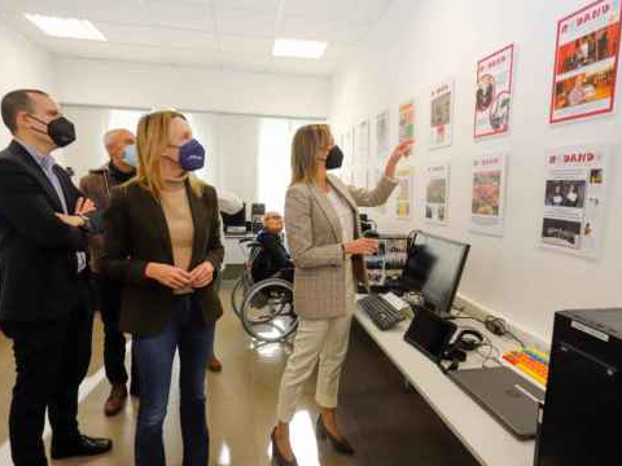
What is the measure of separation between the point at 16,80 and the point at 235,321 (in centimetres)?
336

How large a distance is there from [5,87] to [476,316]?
15.2 feet

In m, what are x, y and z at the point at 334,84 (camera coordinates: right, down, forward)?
(0.33, -2.00, 5.10)

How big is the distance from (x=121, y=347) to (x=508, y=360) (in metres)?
2.07

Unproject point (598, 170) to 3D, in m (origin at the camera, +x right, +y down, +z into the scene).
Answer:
(0.97, -0.21, 1.27)

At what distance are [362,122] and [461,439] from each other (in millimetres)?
3353

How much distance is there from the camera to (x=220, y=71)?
5100 millimetres

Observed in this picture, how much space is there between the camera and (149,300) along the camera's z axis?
4.33 ft

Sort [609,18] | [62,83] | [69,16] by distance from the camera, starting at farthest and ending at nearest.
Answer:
[62,83]
[69,16]
[609,18]

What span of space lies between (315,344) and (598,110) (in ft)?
4.53

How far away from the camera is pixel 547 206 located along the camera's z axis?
148 cm

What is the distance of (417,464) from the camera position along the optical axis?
181 centimetres

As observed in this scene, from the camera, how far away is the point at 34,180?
141cm

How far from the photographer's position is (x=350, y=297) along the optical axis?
1.74 m

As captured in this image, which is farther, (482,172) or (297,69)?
(297,69)

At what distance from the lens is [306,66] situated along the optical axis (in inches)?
192

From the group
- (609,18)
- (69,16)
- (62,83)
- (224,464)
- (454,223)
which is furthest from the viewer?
(62,83)

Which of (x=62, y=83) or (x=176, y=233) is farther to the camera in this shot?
(x=62, y=83)

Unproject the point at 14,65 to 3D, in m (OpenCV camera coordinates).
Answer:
(-3.03, -1.72, 3.91)

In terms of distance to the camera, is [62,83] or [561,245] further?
[62,83]

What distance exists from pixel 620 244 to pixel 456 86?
129 cm

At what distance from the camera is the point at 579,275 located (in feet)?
4.47

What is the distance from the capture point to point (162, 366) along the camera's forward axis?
137cm
